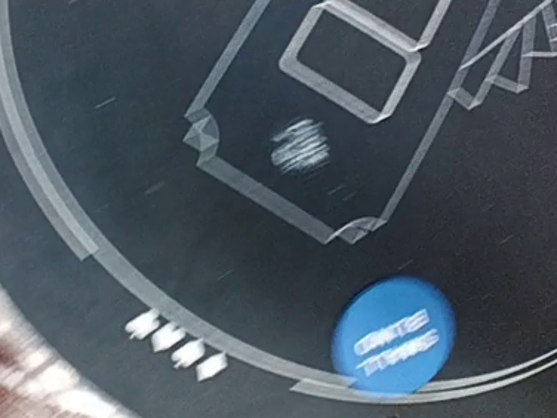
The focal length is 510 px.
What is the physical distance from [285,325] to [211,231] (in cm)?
4.7

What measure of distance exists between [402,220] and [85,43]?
148mm

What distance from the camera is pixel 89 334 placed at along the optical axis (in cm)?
19.3

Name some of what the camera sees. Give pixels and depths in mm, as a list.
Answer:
- blue disc button (393,335): 196 mm

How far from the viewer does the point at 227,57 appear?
196 millimetres

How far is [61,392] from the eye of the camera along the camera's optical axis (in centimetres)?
19.5

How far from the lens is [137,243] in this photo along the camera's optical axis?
194 mm

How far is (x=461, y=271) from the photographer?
0.201 metres

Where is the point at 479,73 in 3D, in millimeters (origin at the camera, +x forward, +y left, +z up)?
(202, -87, 56)

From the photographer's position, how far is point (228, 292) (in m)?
0.196

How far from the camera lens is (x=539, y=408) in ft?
0.672

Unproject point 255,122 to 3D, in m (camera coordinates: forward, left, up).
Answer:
(0.196, 0.009, 0.034)

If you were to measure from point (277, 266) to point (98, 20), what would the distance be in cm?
12.5

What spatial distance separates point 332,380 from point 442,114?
116mm

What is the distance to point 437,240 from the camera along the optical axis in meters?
0.201
